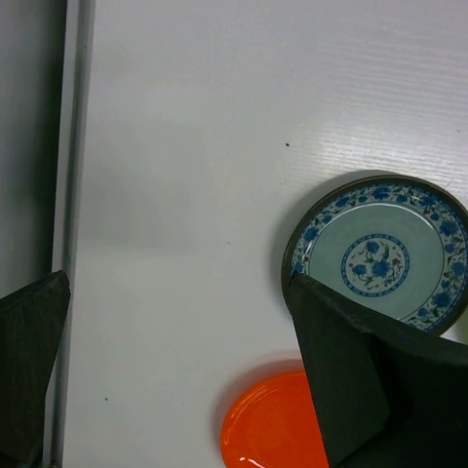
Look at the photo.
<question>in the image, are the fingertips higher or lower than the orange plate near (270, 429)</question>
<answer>higher</answer>
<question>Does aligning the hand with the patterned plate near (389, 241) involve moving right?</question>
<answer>yes</answer>
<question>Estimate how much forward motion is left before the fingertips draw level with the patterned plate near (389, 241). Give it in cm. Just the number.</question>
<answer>10.6</answer>
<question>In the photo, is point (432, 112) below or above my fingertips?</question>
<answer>above</answer>
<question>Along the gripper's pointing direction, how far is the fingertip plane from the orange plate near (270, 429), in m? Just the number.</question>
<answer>0.006</answer>
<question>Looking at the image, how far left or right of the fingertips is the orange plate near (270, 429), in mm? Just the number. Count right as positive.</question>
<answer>77</answer>
